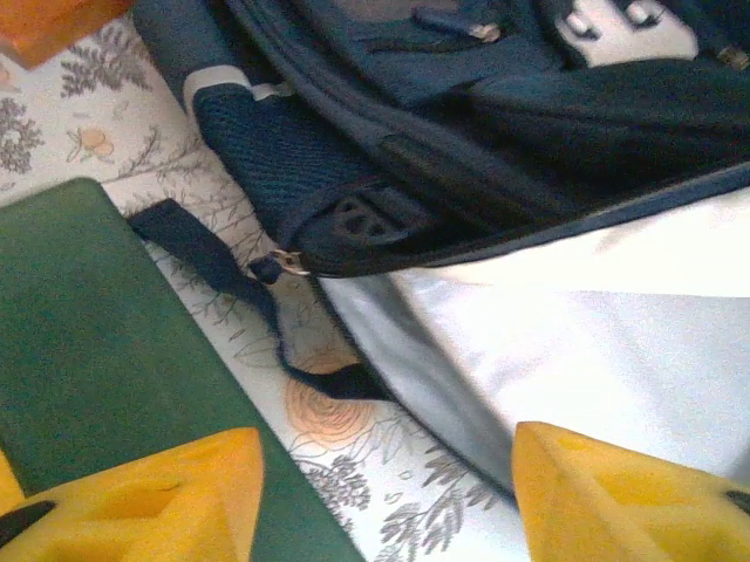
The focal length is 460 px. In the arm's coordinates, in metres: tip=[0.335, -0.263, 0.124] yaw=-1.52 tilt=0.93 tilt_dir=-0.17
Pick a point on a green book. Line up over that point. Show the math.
Green book: at (94, 375)
Going straight down, the gripper lands at: (316, 473)
Gap right in the picture: about -0.083 m
Gap up in the picture: about 0.030 m
Picture right, in the arm's axes = (cos(yaw), sin(yaw)) = (cos(-1.52), sin(-1.52)) = (0.051, -0.999)
Picture up, in the arm's axes = (-sin(yaw), cos(yaw)) = (0.999, 0.051)
Move = gap right * picture right + gap up * picture up = -0.083 * (0.051, -0.999) + 0.030 * (0.999, 0.051) = (0.026, 0.084) m
New position = tip + move = (0.335, -0.263) + (0.026, 0.084) = (0.361, -0.179) m
Length of the move = sqrt(0.026^2 + 0.084^2) = 0.088 m
Lined up to begin with (within 0.02 m)? 0.088 >= 0.02, so no
